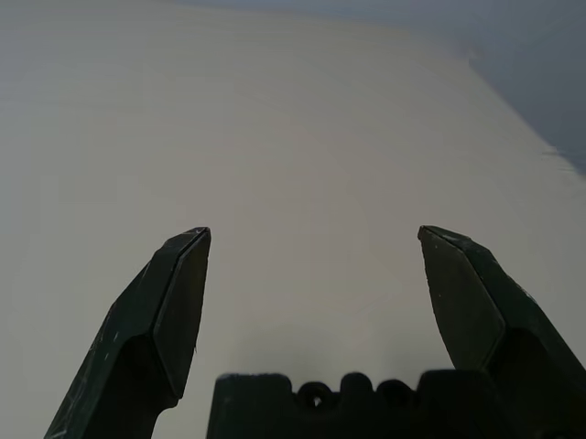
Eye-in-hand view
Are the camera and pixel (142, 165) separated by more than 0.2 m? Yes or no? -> yes
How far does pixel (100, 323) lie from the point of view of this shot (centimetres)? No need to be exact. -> 20 cm
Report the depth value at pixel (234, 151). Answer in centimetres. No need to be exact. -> 35 cm
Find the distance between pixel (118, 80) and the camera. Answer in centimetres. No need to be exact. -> 42 cm
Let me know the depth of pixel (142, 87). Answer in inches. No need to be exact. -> 16 in
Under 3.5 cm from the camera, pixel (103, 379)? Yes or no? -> no
